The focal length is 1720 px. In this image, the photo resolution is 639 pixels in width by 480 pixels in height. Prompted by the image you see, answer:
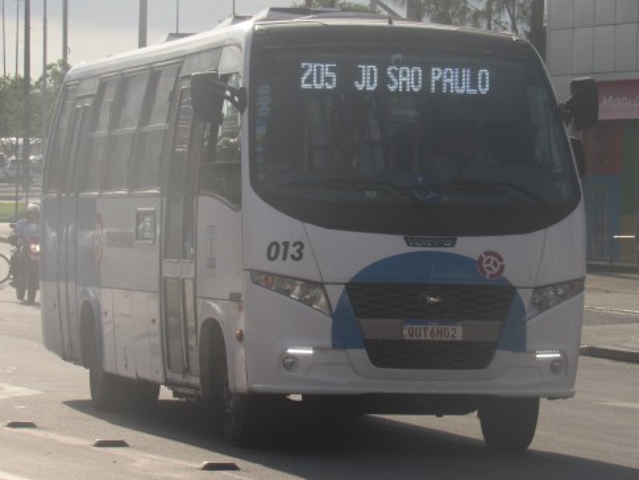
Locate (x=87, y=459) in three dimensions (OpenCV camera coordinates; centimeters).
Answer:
(-147, 139, 1098)

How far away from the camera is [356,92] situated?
11.5 metres

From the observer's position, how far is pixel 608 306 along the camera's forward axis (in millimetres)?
28561

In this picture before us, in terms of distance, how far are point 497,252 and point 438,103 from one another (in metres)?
1.11

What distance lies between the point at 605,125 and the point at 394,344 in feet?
91.0

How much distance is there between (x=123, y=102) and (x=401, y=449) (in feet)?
14.0

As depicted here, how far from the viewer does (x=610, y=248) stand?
123 feet

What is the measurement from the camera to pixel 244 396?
1161cm

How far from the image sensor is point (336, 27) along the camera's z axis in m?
11.7

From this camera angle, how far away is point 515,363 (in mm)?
11217

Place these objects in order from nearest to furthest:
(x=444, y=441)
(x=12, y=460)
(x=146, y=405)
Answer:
(x=12, y=460) → (x=444, y=441) → (x=146, y=405)

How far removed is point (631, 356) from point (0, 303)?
1265 cm

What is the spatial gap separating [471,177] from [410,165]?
0.41 m

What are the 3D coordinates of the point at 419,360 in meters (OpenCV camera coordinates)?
(0.64, 0.77, 11.03)

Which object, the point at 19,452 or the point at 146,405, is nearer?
the point at 19,452

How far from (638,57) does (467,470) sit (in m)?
27.0

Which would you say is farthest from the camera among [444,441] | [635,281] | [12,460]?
[635,281]

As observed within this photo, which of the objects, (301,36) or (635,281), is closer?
(301,36)

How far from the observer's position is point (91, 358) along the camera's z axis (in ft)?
49.5

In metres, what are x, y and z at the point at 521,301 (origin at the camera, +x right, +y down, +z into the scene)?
(1.31, 0.40, 11.22)

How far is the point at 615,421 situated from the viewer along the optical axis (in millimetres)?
14215

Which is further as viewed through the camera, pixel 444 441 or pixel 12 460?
pixel 444 441

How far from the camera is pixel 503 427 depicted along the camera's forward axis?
39.2 ft
